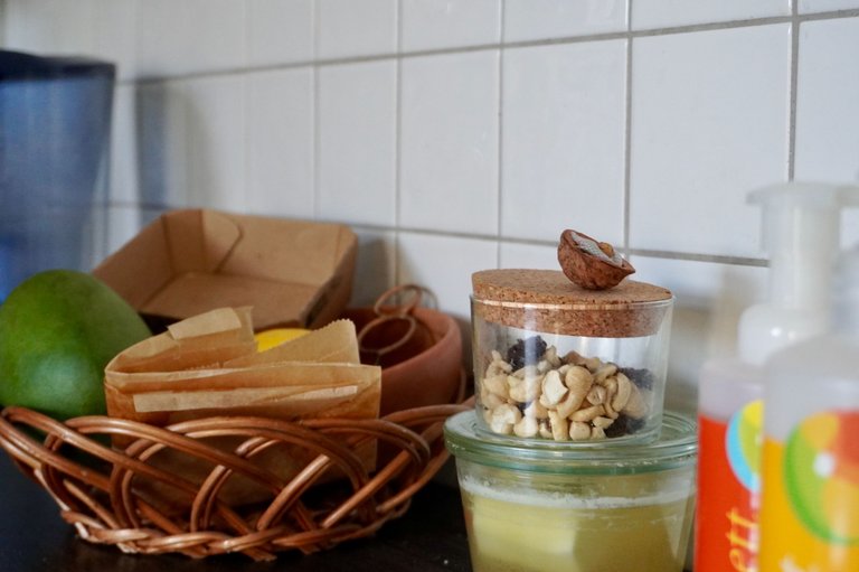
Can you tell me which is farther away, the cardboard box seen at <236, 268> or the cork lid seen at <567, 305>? the cardboard box
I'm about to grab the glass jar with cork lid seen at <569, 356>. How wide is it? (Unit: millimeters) about 85 millimeters
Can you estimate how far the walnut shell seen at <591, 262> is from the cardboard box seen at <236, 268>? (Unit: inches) about 13.3 inches
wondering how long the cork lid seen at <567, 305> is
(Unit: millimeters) about 82 millimeters
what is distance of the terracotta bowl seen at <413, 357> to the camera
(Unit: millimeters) about 842 millimeters
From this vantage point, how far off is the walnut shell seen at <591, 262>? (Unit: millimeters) about 668 millimeters
